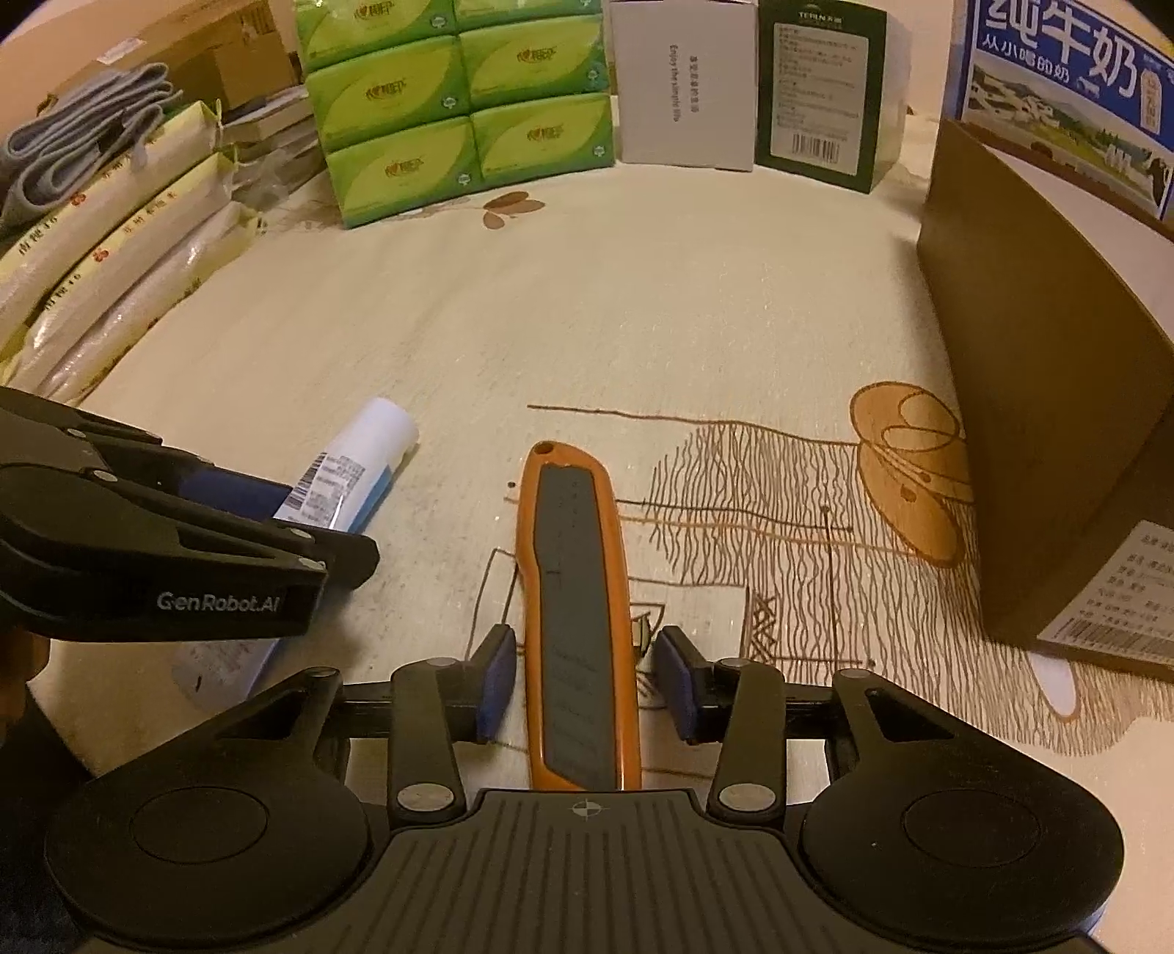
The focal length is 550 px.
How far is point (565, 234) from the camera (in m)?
0.359
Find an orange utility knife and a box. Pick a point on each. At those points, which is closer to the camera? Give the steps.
Orange utility knife: at (580, 660), depth ≈ 12.8 cm
Box: at (413, 84), depth ≈ 34.3 cm
Comparison: 12.8 < 34.3
Closer to the camera: orange utility knife
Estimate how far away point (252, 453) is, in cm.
23.5
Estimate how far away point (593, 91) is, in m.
0.397
